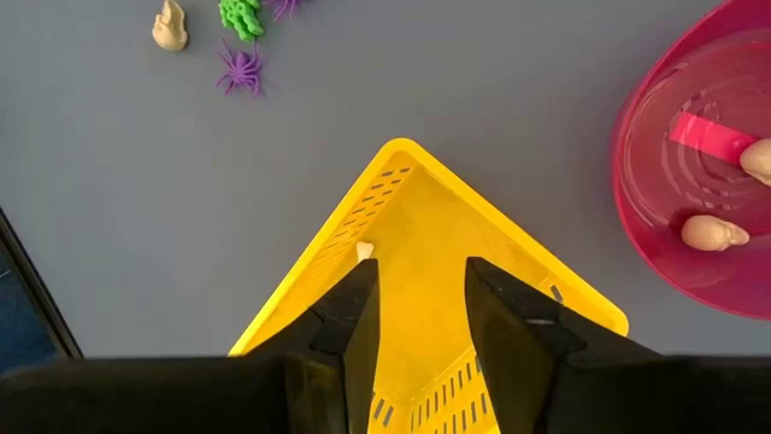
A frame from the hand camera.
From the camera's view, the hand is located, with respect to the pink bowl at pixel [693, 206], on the left.
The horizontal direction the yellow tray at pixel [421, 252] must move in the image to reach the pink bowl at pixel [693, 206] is right.
